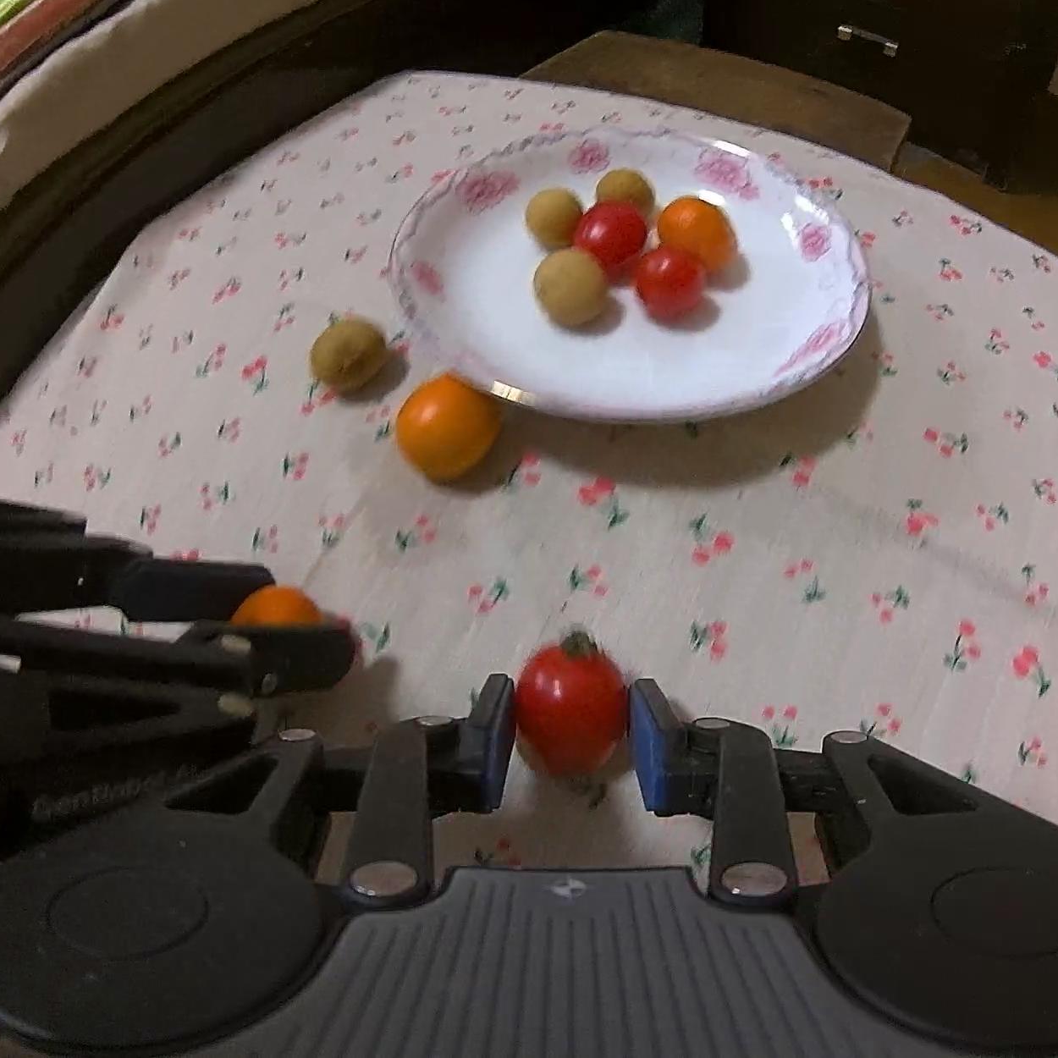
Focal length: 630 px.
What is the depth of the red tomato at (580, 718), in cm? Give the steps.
True span ≈ 3.1 cm
Opposite edges: (535, 652), (609, 761)
Span in pixels = √((609 - 535)² + (761 - 652)²) = 132 px
Distance = focal length × true span / span in pixels = 630 × 3.1 / 132 = 14.8 cm
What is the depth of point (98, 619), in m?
0.20
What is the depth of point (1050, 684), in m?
0.17
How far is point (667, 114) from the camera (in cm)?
32.0
